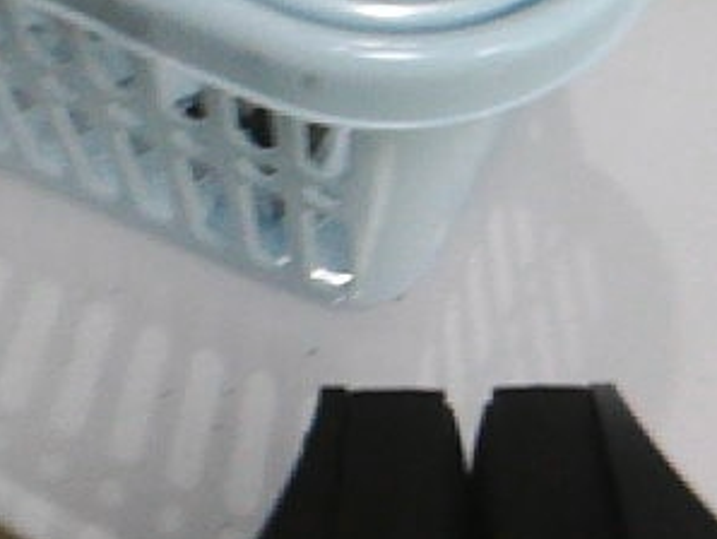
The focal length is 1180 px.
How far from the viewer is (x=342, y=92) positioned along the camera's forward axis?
8.49 inches

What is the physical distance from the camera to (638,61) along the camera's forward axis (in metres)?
0.439

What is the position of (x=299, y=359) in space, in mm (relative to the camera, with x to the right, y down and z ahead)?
(-18, 28, 383)

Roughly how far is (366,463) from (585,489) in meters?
0.018

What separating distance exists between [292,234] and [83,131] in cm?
7.8

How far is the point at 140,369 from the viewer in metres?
0.381

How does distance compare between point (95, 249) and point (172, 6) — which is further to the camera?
point (95, 249)

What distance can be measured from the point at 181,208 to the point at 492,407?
25.8 cm

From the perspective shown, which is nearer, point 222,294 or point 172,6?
point 172,6

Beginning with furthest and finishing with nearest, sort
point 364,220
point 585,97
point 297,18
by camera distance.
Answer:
point 585,97 → point 364,220 → point 297,18

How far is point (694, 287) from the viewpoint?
39.9 cm

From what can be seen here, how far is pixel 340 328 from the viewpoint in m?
0.388

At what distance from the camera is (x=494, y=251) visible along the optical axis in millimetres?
403

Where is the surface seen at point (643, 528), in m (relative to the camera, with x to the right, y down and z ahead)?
(0.021, 0.019, 0.088)

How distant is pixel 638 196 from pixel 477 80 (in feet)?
0.700

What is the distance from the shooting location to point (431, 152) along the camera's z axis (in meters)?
0.283

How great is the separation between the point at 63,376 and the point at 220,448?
54mm

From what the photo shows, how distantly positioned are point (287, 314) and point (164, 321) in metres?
0.039

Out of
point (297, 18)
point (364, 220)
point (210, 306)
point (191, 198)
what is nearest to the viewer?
point (297, 18)

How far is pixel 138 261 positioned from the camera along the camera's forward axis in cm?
39.6

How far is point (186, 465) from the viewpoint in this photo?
0.368 metres

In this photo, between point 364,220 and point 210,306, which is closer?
point 364,220

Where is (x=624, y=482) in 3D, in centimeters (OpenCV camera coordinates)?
(2.1, 1.7, 9.5)
